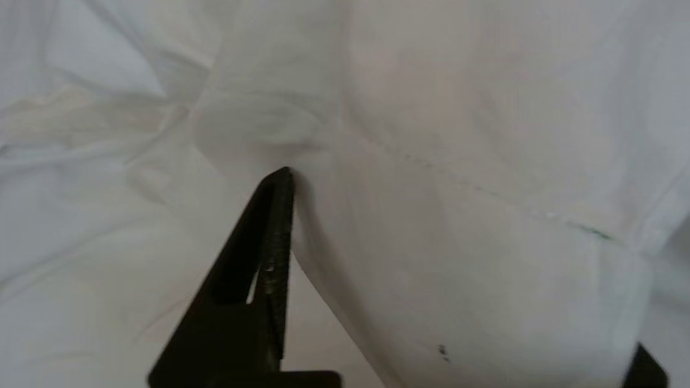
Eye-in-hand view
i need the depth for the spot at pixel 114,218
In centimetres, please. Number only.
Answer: 22.0
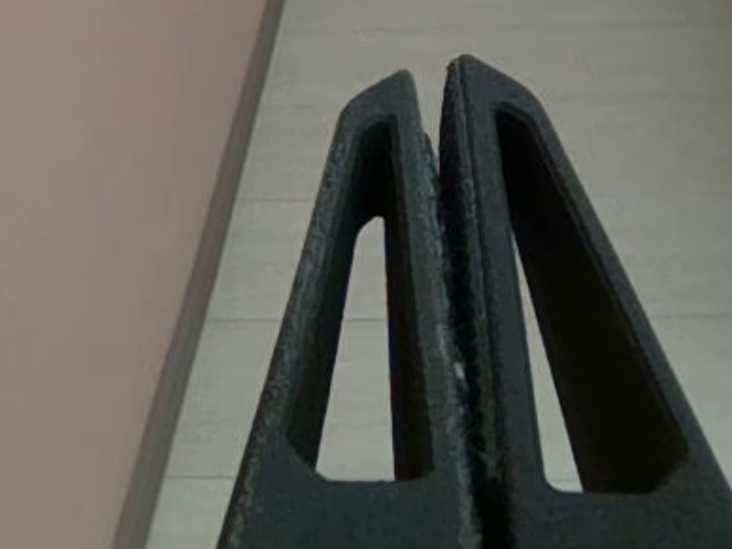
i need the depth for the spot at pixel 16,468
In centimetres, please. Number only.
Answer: 75.9
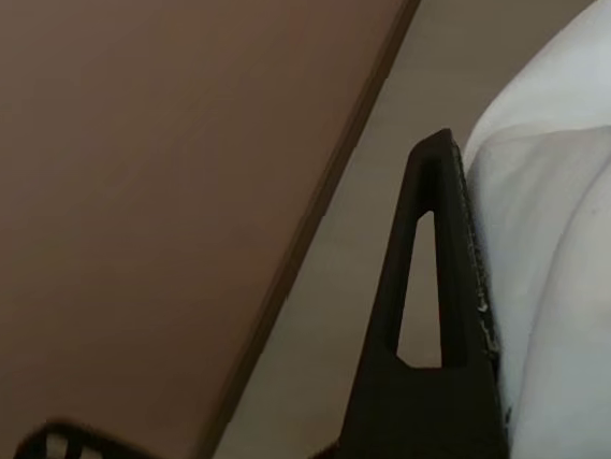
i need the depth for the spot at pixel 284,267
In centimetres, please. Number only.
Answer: 125.6
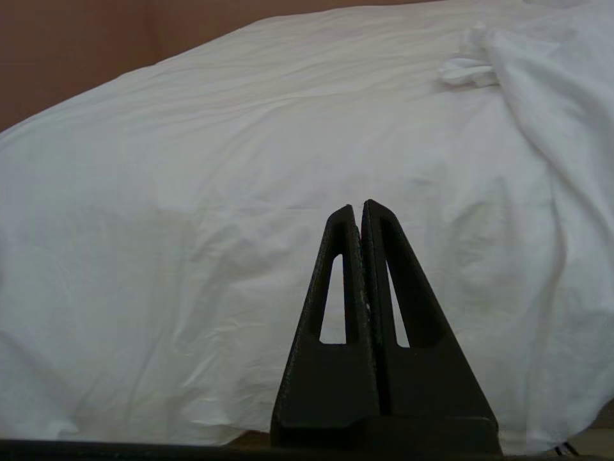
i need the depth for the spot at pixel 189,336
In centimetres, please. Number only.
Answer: 50.6
